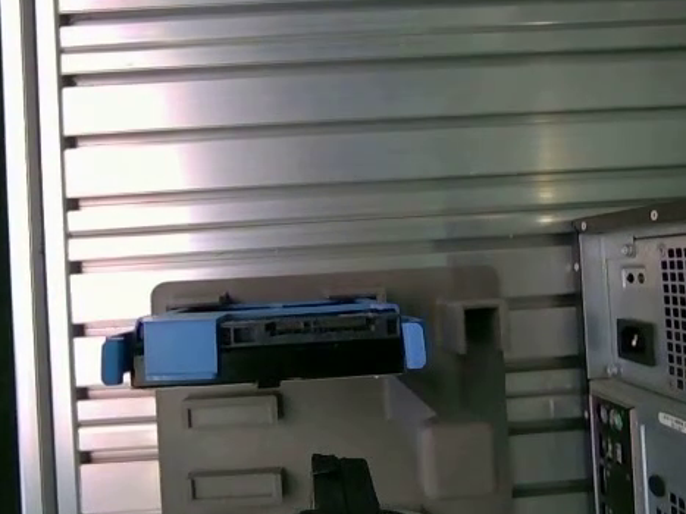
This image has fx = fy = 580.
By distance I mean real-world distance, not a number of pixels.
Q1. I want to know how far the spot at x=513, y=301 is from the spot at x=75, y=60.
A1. The actual distance between the spot at x=513, y=301 and the spot at x=75, y=60 is close to 32.0 cm.

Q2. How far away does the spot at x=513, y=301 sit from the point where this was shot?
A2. In this image, the depth of the spot at x=513, y=301 is roughly 38.2 cm.

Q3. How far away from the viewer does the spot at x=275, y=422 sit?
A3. Looking through the camera, the spot at x=275, y=422 is about 35.3 cm away.

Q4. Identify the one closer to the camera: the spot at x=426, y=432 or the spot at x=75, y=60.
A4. For the spot at x=426, y=432 versus the spot at x=75, y=60, closer to the camera is the spot at x=426, y=432.

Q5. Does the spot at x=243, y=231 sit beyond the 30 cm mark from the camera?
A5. yes

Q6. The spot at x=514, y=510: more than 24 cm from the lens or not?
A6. yes

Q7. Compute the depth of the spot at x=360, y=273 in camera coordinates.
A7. The depth of the spot at x=360, y=273 is 36.7 cm.

